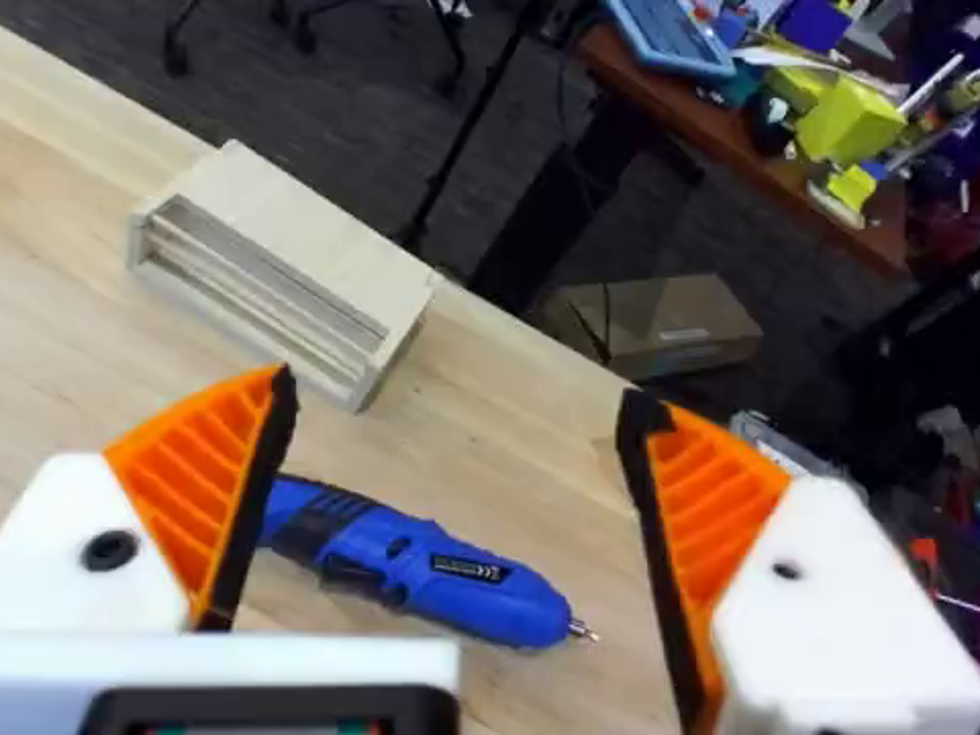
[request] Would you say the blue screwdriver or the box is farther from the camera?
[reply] the box
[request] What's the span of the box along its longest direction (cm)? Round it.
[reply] around 19 centimeters
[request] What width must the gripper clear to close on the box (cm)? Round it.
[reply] around 12 centimeters
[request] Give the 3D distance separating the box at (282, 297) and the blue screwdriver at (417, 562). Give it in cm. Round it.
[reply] around 20 centimeters
